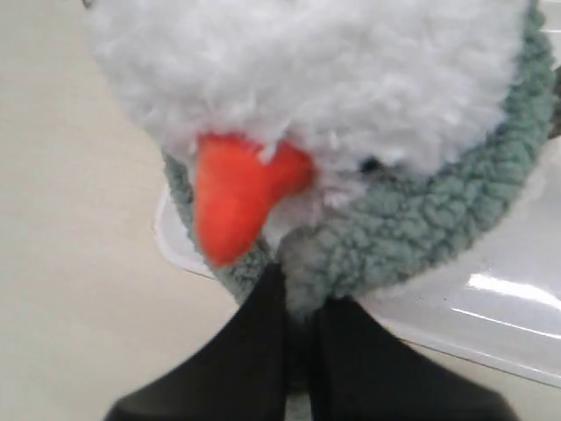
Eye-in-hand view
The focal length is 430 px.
(1) Say the depth of the spot at column 209, row 119.
Solution: about 8.1 cm
(2) Which is at less depth: the spot at column 167, row 136 or the spot at column 178, row 301?
Solution: the spot at column 167, row 136
(3) is the camera less than 6 cm away from the spot at column 361, row 348
Write 1 for yes and 0 for no.
Solution: 0
(4) I'd like to know the distance between the spot at column 528, row 237 and the spot at column 167, row 136.
Solution: about 19.4 cm
(5) The spot at column 178, row 301 from the spot at column 361, row 348, distance?
Solution: about 20.8 cm
(6) What's the distance between the spot at column 209, row 119 and the spot at column 338, row 240?
Solution: about 3.7 cm
(7) Camera distance of the spot at column 528, row 237?
Solution: about 21.3 cm
(8) Along the viewing direction, how far away is the spot at column 251, row 105?
Solution: about 7.6 cm
